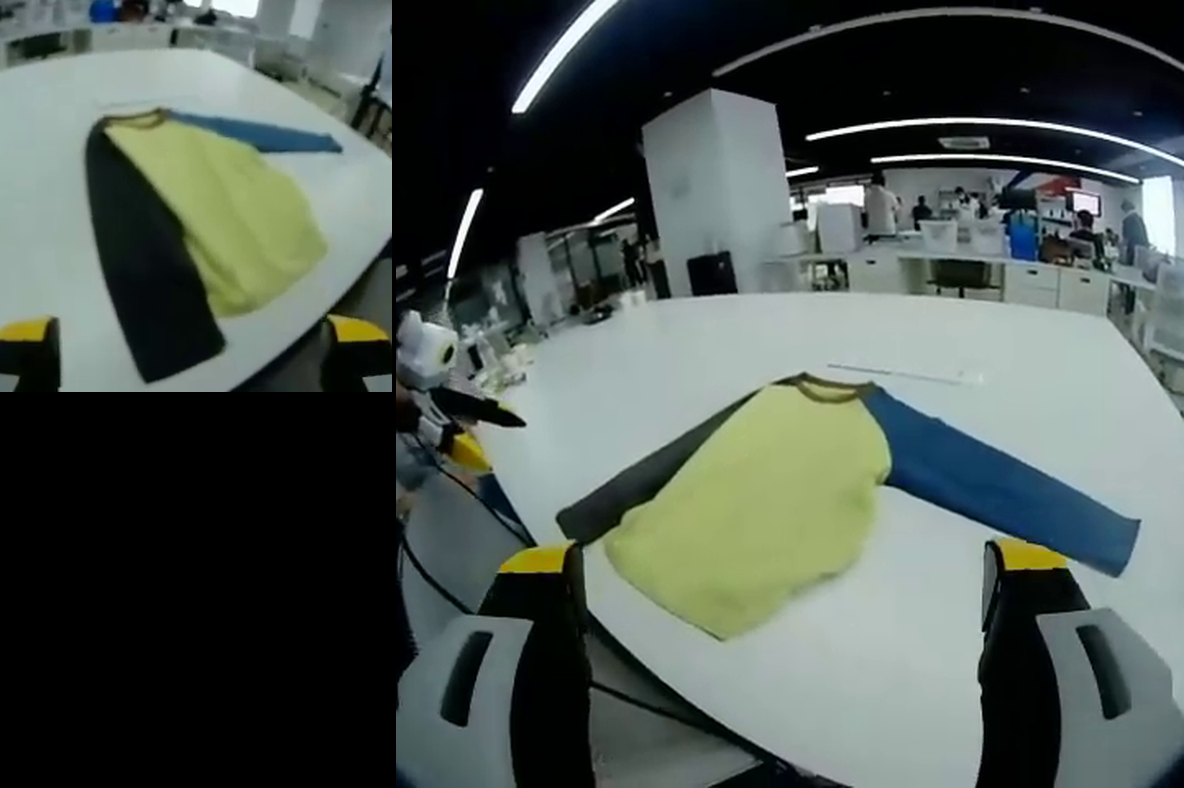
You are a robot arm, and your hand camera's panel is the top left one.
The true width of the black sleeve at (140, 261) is 10.2 centimetres.
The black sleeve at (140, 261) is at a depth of 28.2 centimetres.
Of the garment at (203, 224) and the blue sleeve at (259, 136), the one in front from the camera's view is the garment.
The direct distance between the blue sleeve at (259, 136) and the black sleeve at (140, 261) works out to 39.9 centimetres.
